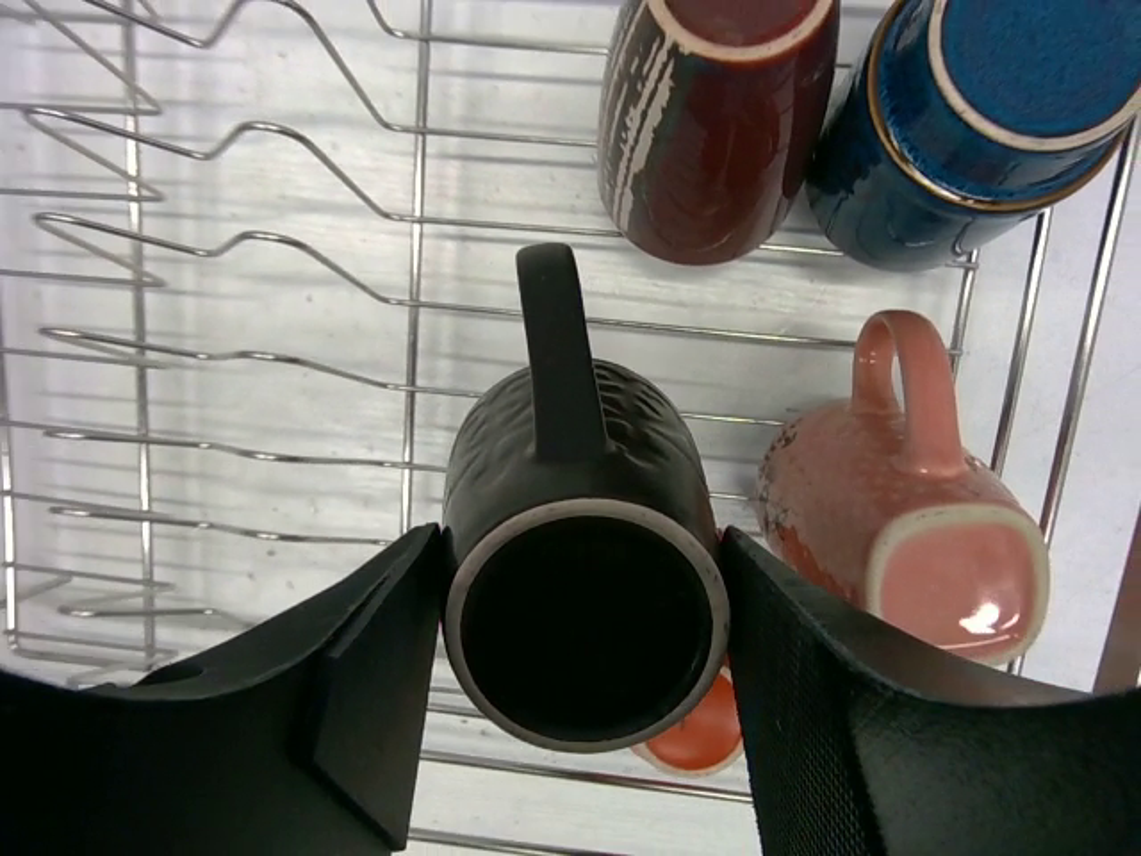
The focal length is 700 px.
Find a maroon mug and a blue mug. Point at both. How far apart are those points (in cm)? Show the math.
Maroon mug: pixel (719, 84), depth ~ 15.3 cm
Blue mug: pixel (965, 125), depth ~ 15.2 cm
Difference in the image plane ~ 5.4 cm
Depth difference = 15.3 - 15.2 = 0.1 cm
Total distance = sqrt(difference in the image plane**2 + depth difference**2) = sqrt(5.4**2 + 0.1**2) = 5.4 cm
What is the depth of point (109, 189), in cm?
28.0
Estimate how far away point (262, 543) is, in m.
0.30
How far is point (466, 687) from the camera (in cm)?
12.1
